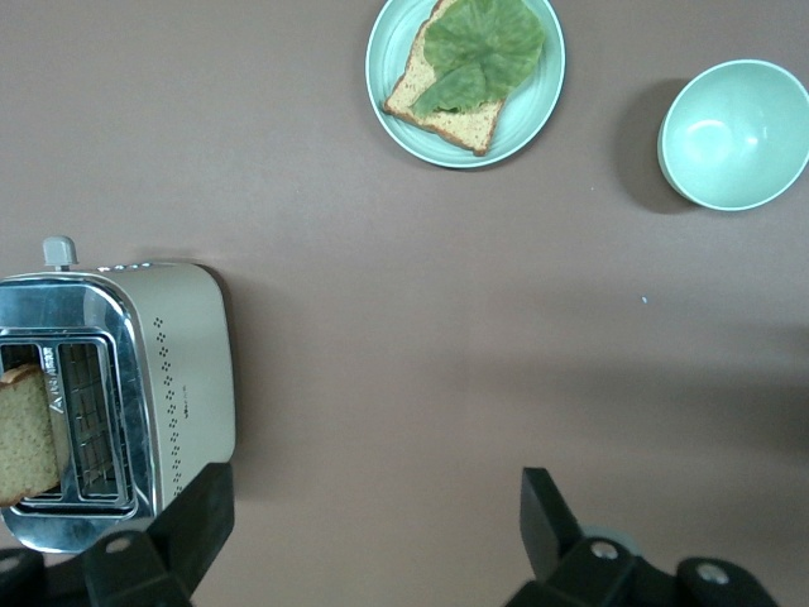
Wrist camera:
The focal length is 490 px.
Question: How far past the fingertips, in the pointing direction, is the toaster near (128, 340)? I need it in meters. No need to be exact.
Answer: Looking down the gripper's axis, the fingertips are behind the toaster near (128, 340) by 0.23 m.

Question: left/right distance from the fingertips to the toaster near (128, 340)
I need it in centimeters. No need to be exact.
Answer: In the left-right direction, the toaster near (128, 340) is displaced from the claw by 22 cm to the left.

